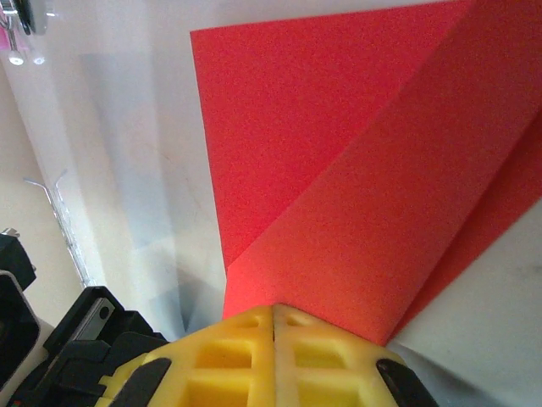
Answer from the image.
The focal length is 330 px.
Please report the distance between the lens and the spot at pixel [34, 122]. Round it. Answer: roughly 46 cm
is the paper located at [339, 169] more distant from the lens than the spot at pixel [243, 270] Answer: no
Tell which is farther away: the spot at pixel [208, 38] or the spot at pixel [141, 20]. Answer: the spot at pixel [141, 20]
